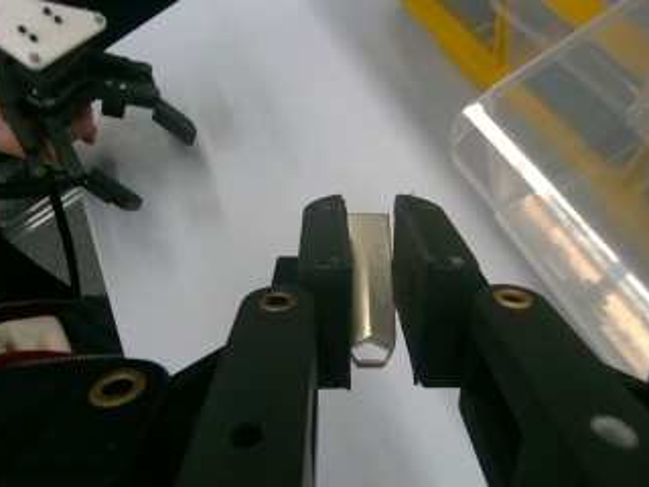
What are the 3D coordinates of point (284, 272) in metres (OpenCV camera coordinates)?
(-0.008, 0.006, 0.096)

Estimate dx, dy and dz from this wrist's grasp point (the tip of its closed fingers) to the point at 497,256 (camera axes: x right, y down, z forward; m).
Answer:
(0.106, 0.003, 0.184)

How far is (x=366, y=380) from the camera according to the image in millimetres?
295

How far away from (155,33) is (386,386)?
454mm

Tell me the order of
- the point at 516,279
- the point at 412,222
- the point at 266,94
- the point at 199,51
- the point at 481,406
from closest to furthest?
the point at 481,406 < the point at 412,222 < the point at 516,279 < the point at 266,94 < the point at 199,51

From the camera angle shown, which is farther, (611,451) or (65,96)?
(65,96)

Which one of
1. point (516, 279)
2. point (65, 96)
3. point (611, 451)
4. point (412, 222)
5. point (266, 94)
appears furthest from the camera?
point (266, 94)

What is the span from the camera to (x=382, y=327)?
0.290ft

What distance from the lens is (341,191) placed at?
1.155 ft

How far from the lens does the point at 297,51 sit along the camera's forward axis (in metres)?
0.421

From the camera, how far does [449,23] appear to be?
349mm

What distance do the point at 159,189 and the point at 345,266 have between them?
0.372 metres

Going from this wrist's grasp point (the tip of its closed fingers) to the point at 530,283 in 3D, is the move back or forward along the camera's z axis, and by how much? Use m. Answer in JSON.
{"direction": "forward", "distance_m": 0.171}

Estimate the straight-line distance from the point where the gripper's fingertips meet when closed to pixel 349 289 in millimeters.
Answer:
30

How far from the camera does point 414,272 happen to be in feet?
0.288

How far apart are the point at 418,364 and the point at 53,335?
433 millimetres

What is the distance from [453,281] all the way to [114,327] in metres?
0.420

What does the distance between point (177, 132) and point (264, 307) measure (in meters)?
0.340

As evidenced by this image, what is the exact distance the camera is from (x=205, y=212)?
388mm

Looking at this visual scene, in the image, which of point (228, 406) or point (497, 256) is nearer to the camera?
point (228, 406)

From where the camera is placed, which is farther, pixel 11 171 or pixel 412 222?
pixel 11 171

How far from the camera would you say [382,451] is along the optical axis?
0.908 ft

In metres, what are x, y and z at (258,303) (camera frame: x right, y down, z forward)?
(-0.011, 0.010, 0.075)

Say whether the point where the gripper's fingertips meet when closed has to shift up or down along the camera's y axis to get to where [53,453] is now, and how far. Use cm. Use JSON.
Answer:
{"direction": "down", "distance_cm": 1.7}

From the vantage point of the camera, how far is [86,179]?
323 mm

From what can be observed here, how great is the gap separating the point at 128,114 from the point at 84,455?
47.8 centimetres

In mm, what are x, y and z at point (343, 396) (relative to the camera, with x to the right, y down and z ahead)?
(13, 103, 296)
